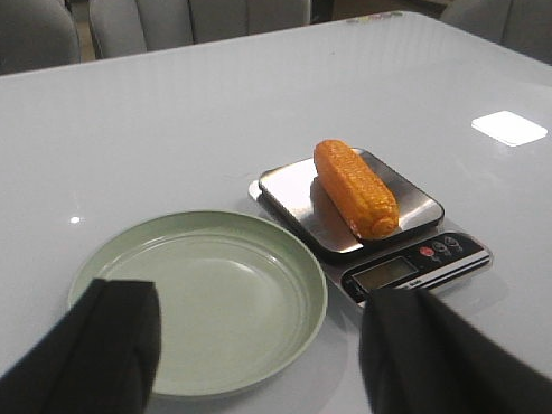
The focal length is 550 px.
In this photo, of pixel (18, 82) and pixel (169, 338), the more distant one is pixel (18, 82).
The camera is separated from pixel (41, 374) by 8.3 cm.
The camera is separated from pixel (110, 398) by 8.1 cm.
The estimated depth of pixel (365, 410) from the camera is 38.2 cm.
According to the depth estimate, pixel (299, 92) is 80.1 cm from the camera.
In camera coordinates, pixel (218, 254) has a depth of 49.0 cm.
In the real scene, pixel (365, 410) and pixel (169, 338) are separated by 15.0 cm, point to point.
